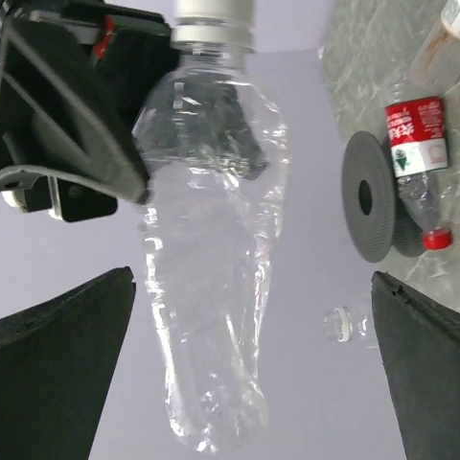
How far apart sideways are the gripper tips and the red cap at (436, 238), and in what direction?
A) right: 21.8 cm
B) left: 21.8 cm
A
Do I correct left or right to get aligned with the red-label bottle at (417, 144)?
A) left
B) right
B
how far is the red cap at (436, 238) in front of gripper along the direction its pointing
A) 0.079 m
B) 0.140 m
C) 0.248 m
C
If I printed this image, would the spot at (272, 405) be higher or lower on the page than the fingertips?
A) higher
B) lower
B
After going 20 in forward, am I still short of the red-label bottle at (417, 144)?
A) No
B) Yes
A
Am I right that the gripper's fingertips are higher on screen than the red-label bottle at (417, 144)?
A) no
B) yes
A
